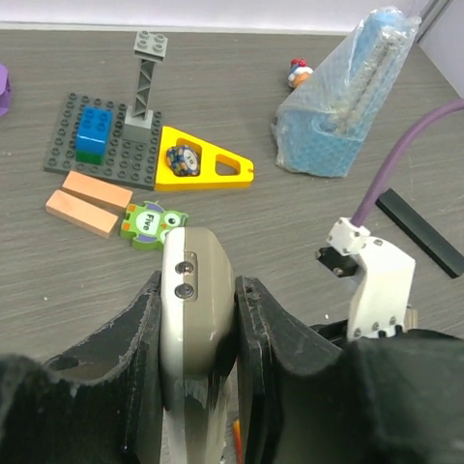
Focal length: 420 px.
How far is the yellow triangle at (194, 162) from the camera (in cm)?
54.6
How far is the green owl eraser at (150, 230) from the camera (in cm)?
49.1
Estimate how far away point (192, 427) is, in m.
0.12
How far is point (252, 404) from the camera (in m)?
0.09
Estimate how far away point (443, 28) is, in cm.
86.0
